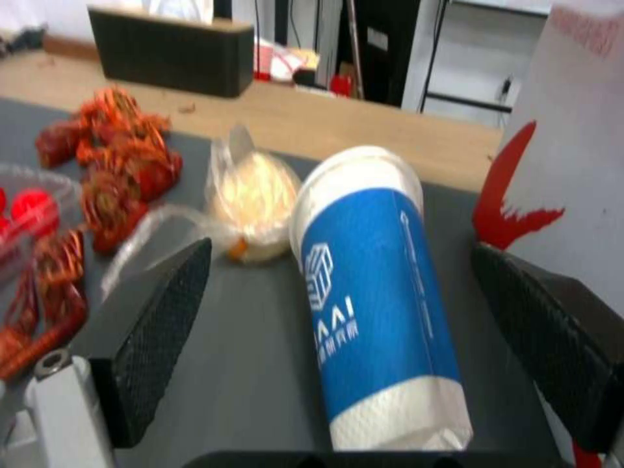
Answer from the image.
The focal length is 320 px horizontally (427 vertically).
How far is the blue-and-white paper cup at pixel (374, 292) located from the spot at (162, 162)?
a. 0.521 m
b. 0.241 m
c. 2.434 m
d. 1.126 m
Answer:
b
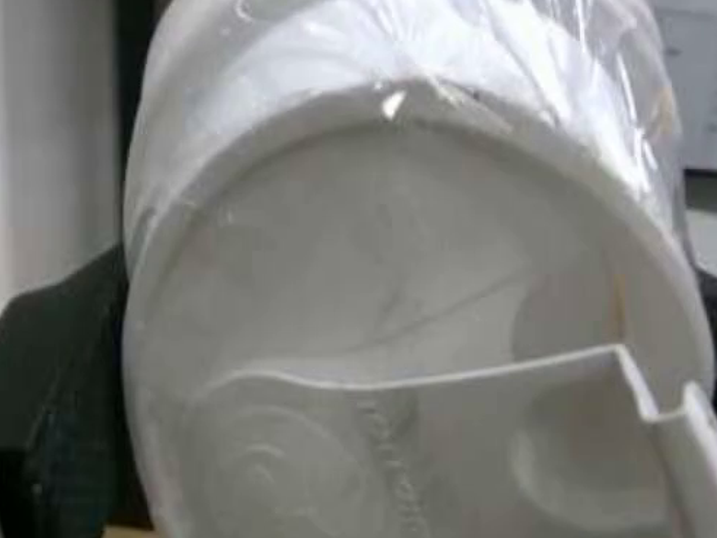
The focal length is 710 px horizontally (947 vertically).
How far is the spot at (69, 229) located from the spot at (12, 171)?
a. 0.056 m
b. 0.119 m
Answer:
b
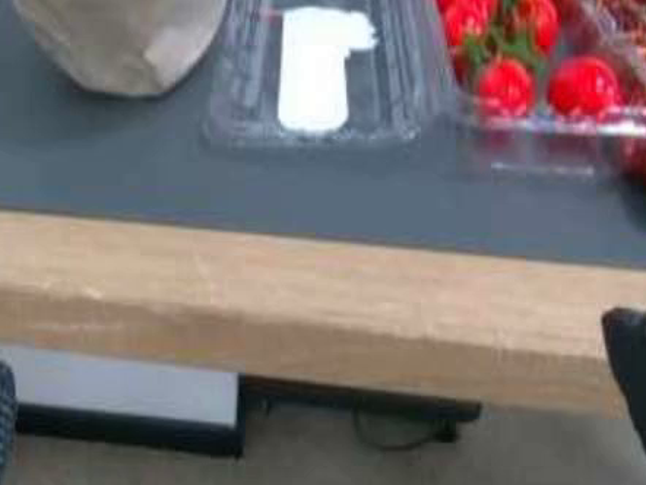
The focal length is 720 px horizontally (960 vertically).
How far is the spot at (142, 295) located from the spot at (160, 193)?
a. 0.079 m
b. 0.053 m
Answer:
b
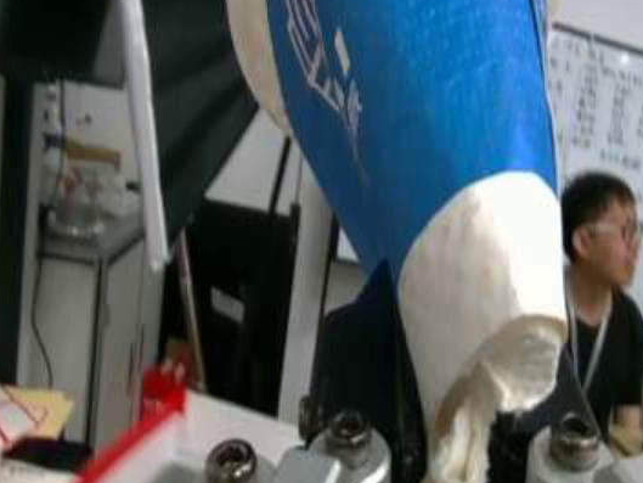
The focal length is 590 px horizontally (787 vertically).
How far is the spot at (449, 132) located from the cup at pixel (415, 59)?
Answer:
0.013 m
